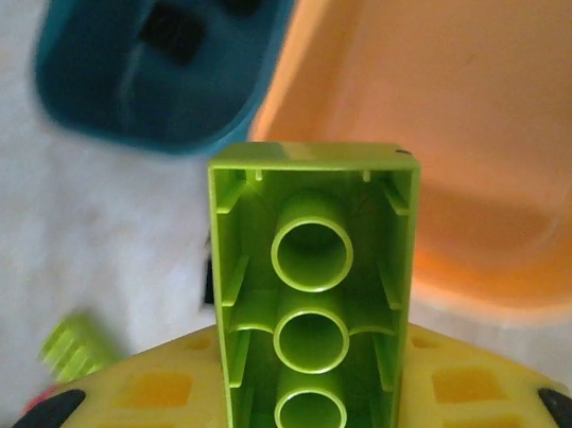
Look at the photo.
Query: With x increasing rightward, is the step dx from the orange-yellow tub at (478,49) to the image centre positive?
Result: no
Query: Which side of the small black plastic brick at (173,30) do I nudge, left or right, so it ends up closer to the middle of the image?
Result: left
